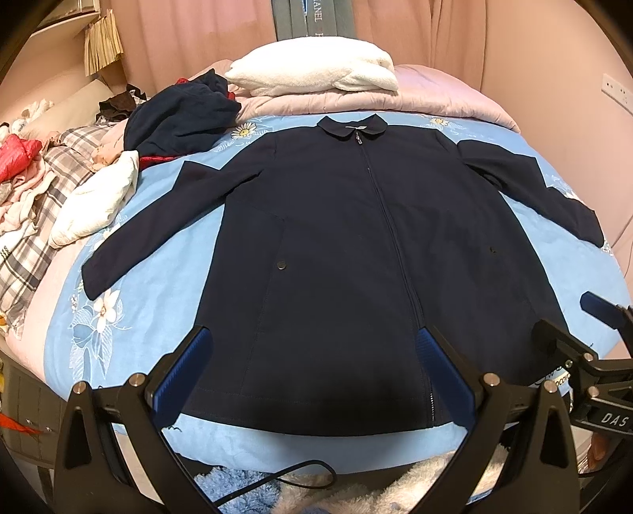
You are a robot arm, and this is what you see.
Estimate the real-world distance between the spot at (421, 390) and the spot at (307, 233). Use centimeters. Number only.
23.4
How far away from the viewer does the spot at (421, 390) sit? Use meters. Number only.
0.191
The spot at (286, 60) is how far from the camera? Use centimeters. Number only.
50.6
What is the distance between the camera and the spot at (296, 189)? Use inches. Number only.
15.0
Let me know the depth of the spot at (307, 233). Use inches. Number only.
12.6
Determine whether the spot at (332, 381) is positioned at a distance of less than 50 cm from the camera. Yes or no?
yes
